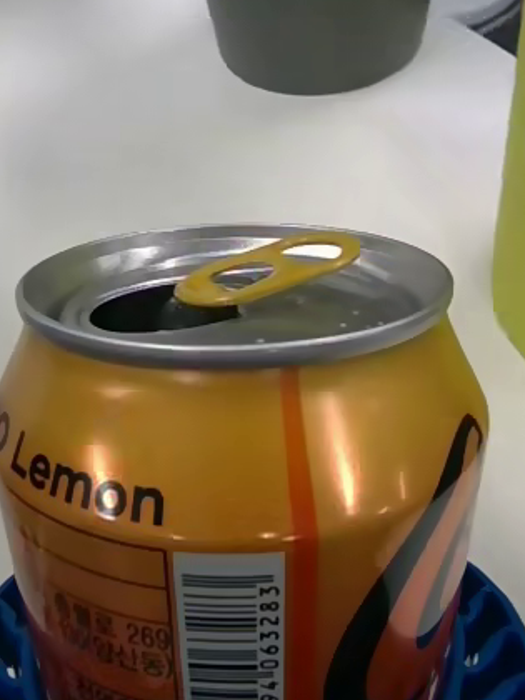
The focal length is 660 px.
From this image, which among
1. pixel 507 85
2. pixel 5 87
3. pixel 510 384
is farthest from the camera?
pixel 5 87

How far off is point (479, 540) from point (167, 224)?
0.259 meters

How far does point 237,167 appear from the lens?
44.2 centimetres

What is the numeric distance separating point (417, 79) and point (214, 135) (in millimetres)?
156

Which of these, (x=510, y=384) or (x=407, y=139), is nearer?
(x=510, y=384)

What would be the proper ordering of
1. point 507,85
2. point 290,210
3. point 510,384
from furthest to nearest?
point 507,85 > point 290,210 > point 510,384

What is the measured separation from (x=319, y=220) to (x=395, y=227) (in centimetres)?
4.6

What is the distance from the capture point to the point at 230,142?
1.508 ft

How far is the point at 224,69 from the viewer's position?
1.704 feet

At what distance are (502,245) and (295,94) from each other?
230 millimetres

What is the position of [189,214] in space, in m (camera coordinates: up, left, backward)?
(0.087, 0.047, -0.417)

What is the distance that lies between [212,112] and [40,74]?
16.9 centimetres

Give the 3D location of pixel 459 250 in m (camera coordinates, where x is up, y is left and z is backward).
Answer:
(0.056, -0.111, -0.373)

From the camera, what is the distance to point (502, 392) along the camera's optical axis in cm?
31.5

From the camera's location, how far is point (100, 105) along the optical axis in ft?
1.653

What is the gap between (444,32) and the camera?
516 mm

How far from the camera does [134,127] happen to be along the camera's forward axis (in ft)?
1.582

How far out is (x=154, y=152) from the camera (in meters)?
0.461

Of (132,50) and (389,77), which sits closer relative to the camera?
(389,77)

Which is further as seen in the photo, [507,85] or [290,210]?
[507,85]

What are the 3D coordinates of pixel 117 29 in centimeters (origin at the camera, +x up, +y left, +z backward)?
(28.8, 13.0, -57.9)

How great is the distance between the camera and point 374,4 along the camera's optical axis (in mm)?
417

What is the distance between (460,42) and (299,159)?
0.182 meters
